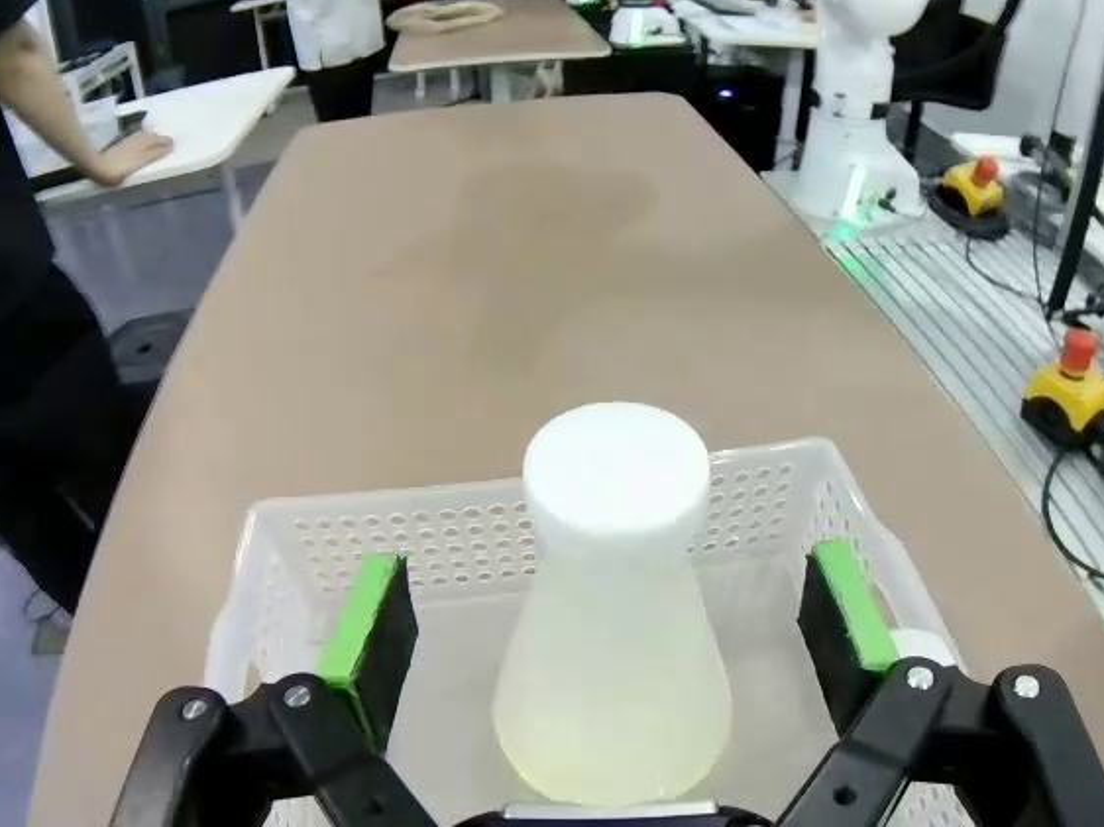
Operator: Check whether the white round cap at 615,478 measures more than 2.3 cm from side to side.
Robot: Yep
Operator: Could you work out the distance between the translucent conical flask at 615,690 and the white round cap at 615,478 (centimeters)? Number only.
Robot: 7
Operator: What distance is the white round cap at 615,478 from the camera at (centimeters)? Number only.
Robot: 17
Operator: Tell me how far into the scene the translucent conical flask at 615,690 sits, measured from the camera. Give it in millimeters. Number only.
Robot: 192
